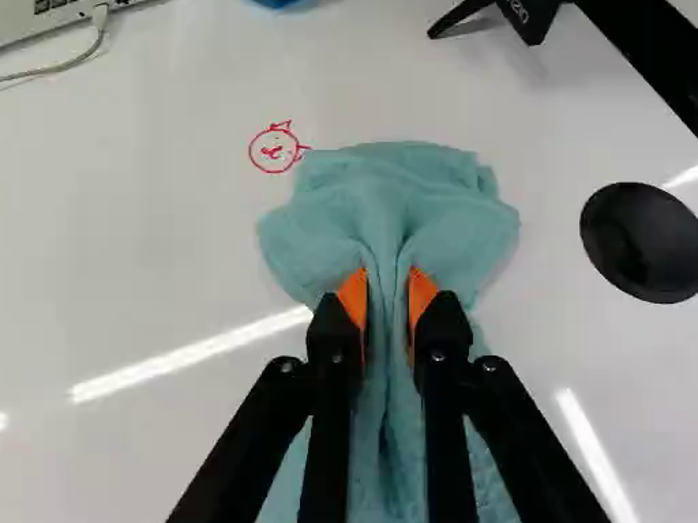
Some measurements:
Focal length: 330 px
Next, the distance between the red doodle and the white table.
approximately 12.8cm
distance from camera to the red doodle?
approximately 26.2cm
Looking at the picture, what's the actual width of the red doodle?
approximately 4.1cm
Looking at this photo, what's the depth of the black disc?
approximately 22.6cm
